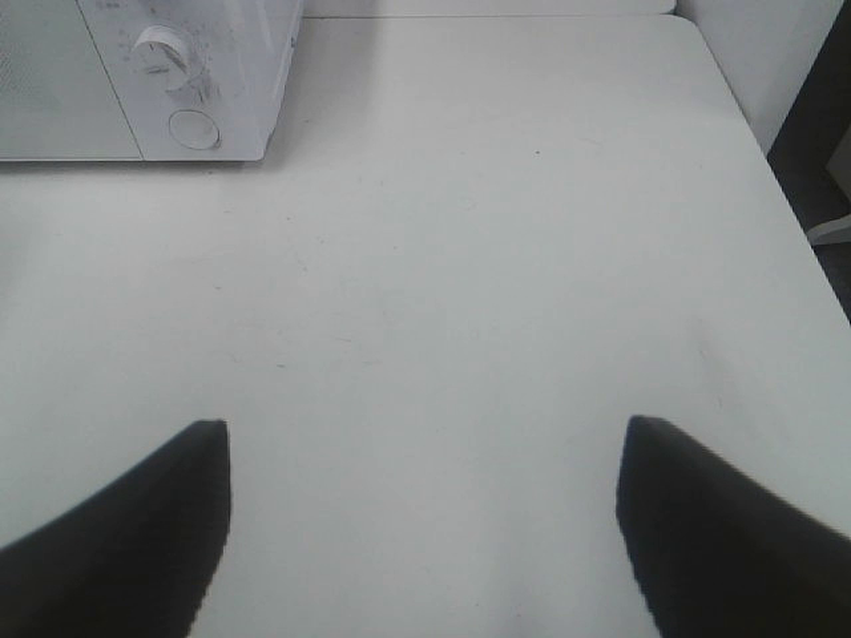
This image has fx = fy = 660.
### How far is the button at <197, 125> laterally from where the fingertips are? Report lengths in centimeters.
16.0 cm to the left.

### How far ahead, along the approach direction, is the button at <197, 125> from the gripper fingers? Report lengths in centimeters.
Approx. 40.5 cm.

